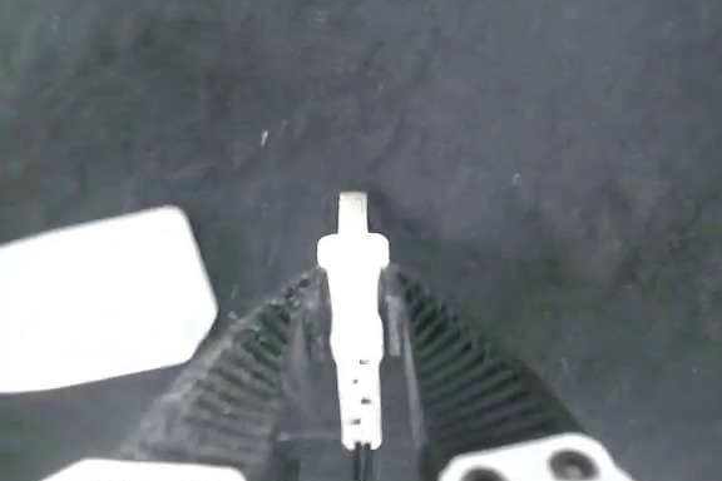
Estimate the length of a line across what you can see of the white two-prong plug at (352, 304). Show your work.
True size ≈ 5.6 cm
Edges: (352, 193), (352, 446)
Apparent size = 446 − 193 = 253 px
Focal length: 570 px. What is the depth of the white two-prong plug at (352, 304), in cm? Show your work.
Depth = focal length × true size ÷ apparent size = 570 × 5.6 ÷ 253 = 12.6 cm
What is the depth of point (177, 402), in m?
0.088
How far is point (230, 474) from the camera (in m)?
0.075
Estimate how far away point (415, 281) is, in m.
0.122
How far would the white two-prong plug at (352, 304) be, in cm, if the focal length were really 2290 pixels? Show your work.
Depth = focal length × true size ÷ apparent size = 2290 × 5.6 ÷ 253 = 50.7 cm
